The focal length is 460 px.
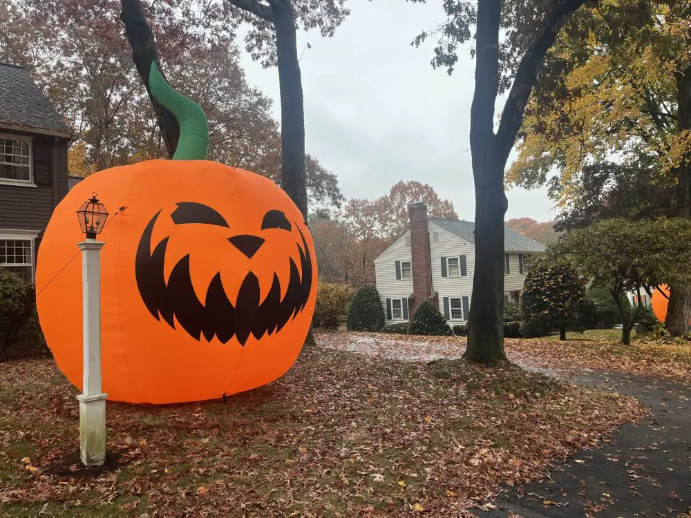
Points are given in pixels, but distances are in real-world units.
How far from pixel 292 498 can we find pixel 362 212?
138 feet

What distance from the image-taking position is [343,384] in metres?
8.29

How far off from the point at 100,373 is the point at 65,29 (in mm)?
26688

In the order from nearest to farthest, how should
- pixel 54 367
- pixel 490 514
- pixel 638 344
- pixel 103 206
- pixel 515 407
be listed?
pixel 490 514 → pixel 103 206 → pixel 515 407 → pixel 54 367 → pixel 638 344

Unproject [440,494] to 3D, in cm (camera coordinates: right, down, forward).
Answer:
(92, 227, 448)

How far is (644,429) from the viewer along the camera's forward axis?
6.63 metres

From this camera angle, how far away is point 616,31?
11016 millimetres

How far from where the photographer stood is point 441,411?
6887mm

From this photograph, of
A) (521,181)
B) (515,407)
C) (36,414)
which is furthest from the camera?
(521,181)

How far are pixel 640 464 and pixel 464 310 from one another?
1060 inches

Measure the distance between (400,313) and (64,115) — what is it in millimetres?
25254

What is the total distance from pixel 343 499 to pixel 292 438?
4.74ft

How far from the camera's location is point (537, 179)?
25.8 m

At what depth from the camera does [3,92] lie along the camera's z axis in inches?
588

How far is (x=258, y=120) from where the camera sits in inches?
1107

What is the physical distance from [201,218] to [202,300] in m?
0.98

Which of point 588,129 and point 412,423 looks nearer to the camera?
point 412,423

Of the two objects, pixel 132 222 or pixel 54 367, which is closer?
pixel 132 222

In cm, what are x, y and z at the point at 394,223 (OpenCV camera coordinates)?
(500, -360, 4700)

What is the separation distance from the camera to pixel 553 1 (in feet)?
30.7

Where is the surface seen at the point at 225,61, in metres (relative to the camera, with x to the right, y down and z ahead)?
(-6.97, -11.47, 27.00)

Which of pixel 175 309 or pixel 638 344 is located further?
pixel 638 344

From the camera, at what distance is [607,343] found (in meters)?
15.8
